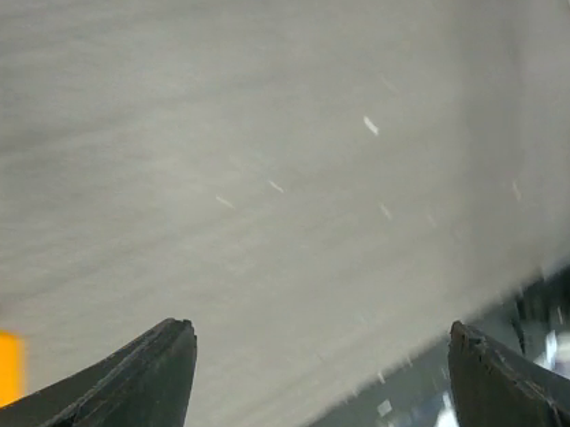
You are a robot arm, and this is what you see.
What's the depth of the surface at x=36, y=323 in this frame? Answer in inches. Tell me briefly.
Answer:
Looking through the camera, the surface at x=36, y=323 is about 10.2 inches away.
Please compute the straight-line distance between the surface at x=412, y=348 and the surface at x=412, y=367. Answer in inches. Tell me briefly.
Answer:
The Euclidean distance from the surface at x=412, y=348 to the surface at x=412, y=367 measures 0.7 inches.
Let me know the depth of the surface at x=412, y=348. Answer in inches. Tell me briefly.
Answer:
From the lens, the surface at x=412, y=348 is about 16.6 inches away.
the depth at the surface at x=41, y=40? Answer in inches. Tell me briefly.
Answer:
The z-distance from the camera to the surface at x=41, y=40 is 9.6 inches.
